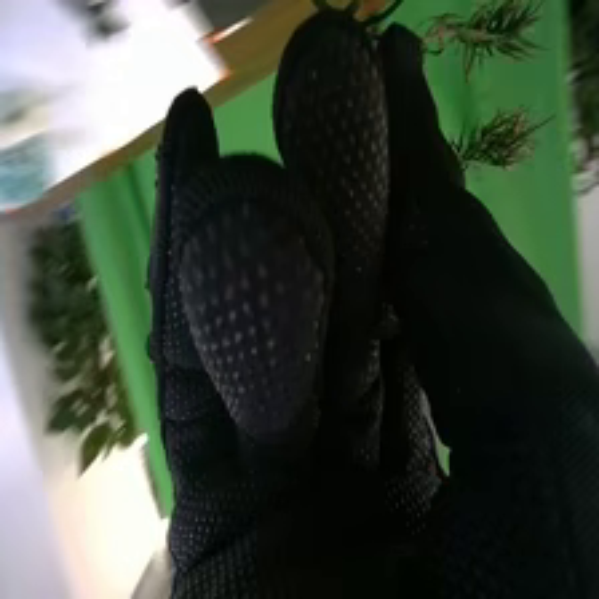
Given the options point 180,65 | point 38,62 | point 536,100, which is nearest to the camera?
point 38,62

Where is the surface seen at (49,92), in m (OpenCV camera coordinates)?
(-0.204, -0.093, 0.241)

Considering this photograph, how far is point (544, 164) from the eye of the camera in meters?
1.037

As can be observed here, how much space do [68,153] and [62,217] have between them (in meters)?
2.858

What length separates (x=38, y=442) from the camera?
2398 millimetres

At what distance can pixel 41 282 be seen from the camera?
2.521 meters

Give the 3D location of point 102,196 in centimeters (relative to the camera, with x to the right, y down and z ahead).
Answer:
(-83.5, -23.8, 125.4)

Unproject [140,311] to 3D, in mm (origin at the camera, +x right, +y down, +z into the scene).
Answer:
(-725, 35, 1344)

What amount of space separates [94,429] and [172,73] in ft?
10.151

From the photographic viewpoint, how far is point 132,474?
3175mm

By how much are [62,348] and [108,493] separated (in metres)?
0.896

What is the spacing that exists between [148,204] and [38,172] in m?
1.140

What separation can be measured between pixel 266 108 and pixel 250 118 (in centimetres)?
6.9

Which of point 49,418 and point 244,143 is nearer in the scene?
point 244,143

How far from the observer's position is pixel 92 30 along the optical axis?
0.691 ft

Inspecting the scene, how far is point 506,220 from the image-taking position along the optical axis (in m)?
1.059

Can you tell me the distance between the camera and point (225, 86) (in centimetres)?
37.2

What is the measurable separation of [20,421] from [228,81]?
2956 mm

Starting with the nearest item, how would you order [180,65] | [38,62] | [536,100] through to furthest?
1. [38,62]
2. [180,65]
3. [536,100]

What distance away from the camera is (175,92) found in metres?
0.325

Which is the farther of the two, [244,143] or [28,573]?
[28,573]

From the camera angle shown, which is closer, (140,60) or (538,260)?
(140,60)

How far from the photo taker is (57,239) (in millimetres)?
2537
